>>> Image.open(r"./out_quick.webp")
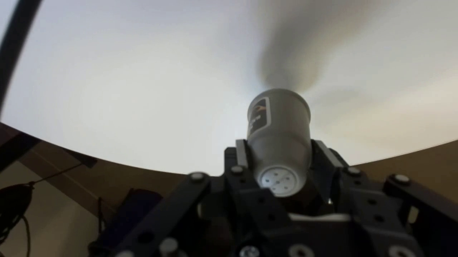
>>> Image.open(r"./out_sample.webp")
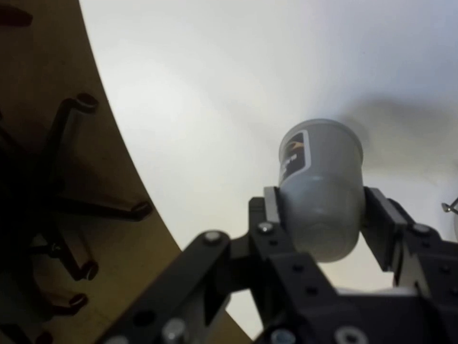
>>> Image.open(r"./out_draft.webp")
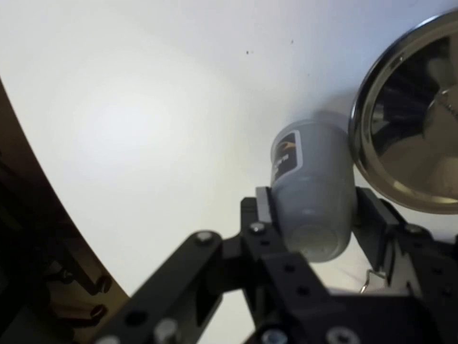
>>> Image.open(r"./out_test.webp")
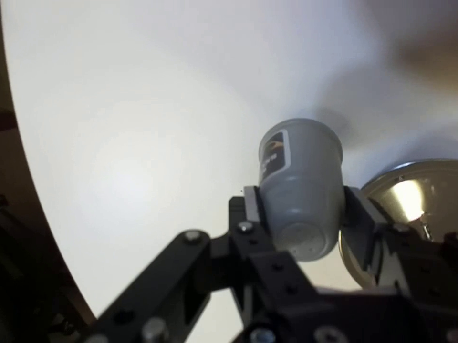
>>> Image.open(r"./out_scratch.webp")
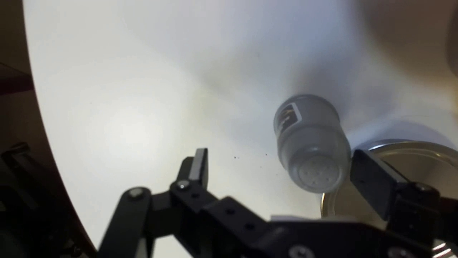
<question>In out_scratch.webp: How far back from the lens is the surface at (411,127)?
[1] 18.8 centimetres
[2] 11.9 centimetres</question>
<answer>1</answer>
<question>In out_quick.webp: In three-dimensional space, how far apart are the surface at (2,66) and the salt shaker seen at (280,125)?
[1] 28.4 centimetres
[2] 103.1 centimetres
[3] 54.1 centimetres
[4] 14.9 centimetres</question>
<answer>1</answer>
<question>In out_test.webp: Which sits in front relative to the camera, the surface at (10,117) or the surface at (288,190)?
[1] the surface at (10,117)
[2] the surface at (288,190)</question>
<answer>2</answer>
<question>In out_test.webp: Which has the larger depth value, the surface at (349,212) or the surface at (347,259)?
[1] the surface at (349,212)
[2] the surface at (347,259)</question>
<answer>2</answer>
